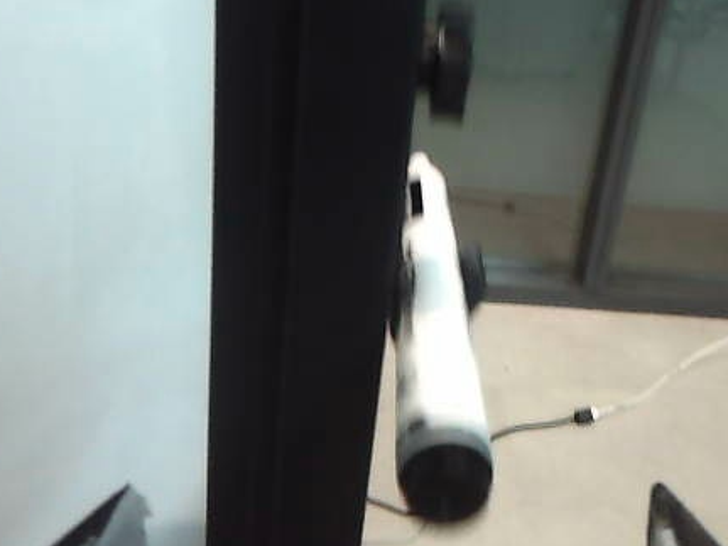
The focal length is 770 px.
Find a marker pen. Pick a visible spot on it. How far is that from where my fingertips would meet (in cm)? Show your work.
Where the fingertips would meet: at (399, 496), depth ≈ 9.6 cm
Marker pen: at (436, 369), depth ≈ 13.2 cm
Forward = object depth − fingertip depth = 13.2 − 9.6 = 3.6 cm
Right of the fingertips ≈ 0.3 cm
Down from the fingertips ≈ -0.8 cm
Distance = √(forward² + right² + down²) = √(3.6² + 0.3² + (-0.8)²) = 3.7 cm
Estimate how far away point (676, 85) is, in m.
1.640
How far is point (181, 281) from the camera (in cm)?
16.3
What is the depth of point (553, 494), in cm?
130.6
